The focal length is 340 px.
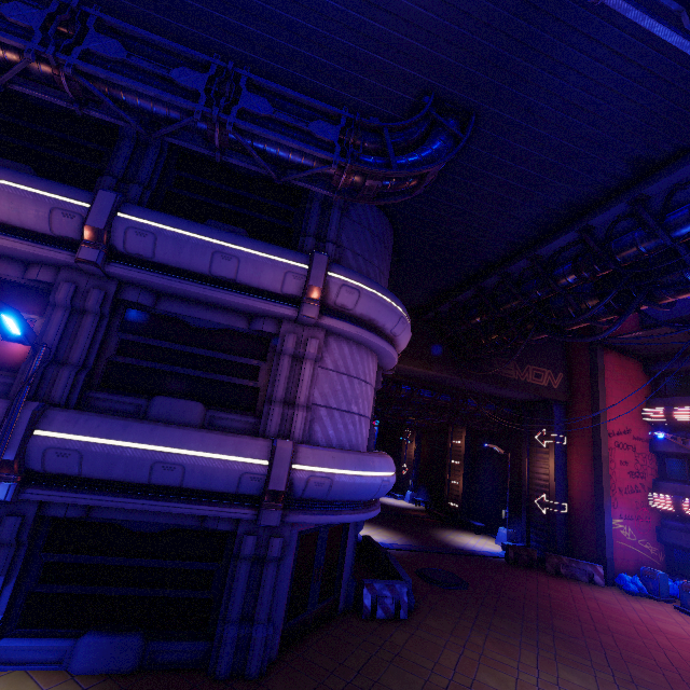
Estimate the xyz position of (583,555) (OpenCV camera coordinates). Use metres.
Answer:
(12.92, 11.41, 18.67)

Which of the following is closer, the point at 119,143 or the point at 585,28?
the point at 585,28

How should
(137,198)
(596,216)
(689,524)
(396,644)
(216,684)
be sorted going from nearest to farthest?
1. (216,684)
2. (137,198)
3. (396,644)
4. (596,216)
5. (689,524)

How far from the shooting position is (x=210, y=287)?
8.13 metres

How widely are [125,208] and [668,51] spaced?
1121 centimetres

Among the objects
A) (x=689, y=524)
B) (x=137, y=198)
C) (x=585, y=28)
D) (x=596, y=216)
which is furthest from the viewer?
(x=689, y=524)

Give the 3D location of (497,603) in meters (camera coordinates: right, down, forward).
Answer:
(5.69, 9.63, 12.87)

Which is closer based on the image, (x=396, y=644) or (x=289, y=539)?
(x=289, y=539)

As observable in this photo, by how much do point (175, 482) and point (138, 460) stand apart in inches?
32.5

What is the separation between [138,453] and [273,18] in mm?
8963

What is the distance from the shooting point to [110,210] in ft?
24.4

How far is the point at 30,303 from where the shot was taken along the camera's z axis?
7.83 metres

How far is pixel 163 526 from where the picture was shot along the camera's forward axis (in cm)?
756

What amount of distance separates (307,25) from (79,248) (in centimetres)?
653

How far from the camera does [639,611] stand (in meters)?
14.3

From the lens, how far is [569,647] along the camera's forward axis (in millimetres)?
10398

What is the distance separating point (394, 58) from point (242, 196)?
509cm

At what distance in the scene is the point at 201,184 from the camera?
959 cm

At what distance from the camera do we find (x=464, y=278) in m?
15.6

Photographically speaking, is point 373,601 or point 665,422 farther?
point 665,422

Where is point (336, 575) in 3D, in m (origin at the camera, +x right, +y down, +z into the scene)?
(-0.24, 6.83, 10.24)

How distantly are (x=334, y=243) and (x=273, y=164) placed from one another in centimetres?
332

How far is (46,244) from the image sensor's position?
743cm
